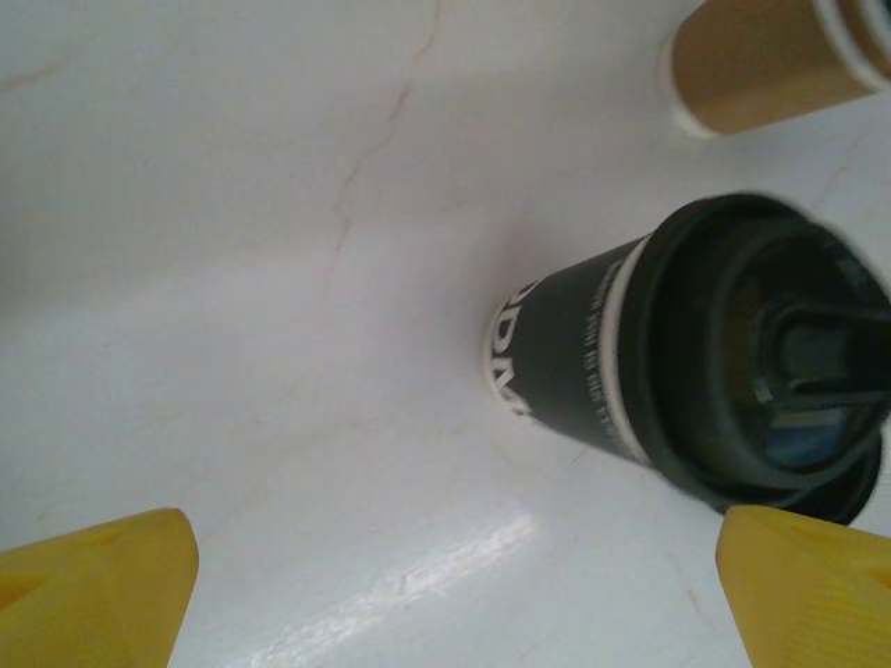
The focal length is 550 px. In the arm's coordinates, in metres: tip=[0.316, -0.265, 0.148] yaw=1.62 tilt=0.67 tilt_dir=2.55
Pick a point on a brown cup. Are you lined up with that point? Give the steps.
Brown cup: at (746, 63)
Spot straight below the gripper: (310, 448)
Gap right in the picture ≈ 0.179 m
Gap up in the picture ≈ 0.164 m
Picture right, in the arm's axes = (cos(yaw), sin(yaw)) = (cos(1.62), sin(1.62)) = (-0.049, 0.999)
Picture up, in the arm's axes = (-sin(yaw), cos(yaw)) = (-0.999, -0.049)
Move = gap right × picture right + gap up × picture up = 0.179 × (-0.049, 0.999) + 0.164 × (-0.999, -0.049) = (-0.173, 0.171) m
Target = tip + move = (0.316, -0.265) + (-0.173, 0.171) = (0.143, -0.094) m
Length of the move = √((-0.173)² + 0.171²) = 0.243 m
Lined up (within 0.02 m)? 0.243 ≥ 0.02, so no
